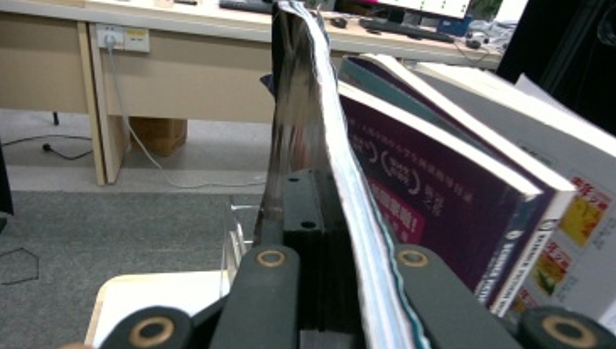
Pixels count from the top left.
the surface at (421,309) to the purple book at (431,199) dist - 0.10m
the purple book at (431,199) behind the surface at (421,309) (depth) - 0.10m
Distance (the surface at (416,36), the surface at (206,194)) - 1.17m
the surface at (552,39) distance to camera - 1.29m
3D distance between the surface at (552,39) and the surface at (483,39) - 0.47m
the surface at (483,39) depth from viewpoint - 1.73m
